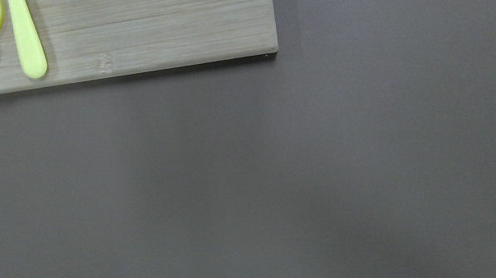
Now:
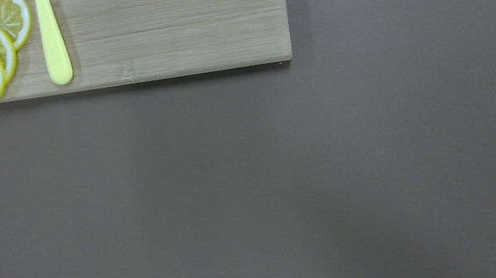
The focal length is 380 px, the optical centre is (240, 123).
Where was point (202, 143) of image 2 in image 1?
[185, 140]
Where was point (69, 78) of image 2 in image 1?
[43, 72]
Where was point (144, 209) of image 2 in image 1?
[124, 208]
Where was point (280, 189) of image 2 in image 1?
[266, 186]
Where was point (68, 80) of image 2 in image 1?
[42, 74]
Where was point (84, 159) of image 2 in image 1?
[62, 156]
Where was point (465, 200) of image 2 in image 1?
[456, 197]
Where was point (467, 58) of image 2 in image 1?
[460, 50]
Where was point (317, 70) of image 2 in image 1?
[304, 62]
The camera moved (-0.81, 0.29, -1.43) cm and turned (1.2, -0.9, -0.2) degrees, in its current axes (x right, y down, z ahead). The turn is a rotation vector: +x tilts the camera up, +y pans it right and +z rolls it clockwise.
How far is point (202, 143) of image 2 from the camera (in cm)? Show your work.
In image 1: (185, 140)
Lens distortion: small
Without the rotation = (185, 140) rotated by (-1.2, 0.9, 0.2) degrees = (191, 148)
Parallax in x = 191 - 202 = -11 px
Pixels from centre = 191 - 240 = -49 px
Depth = (focal length · move right - pixels from centre · move ahead) / parallax = (380 · (-0.81) - (-49) · (-1.43)) / (-11) = (-307.8 - 70.07) / (-11) = -377.87 / (-11) = 34.4 cm
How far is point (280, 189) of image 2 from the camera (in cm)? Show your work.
In image 1: (266, 186)
Lens distortion: small
Without the rotation = (266, 186) rotated by (-1.2, 0.9, 0.2) degrees = (272, 194)
Parallax in x = 272 - 280 = -8 px, too small to triangulate
Estimated depth ≈ 33.2 cm
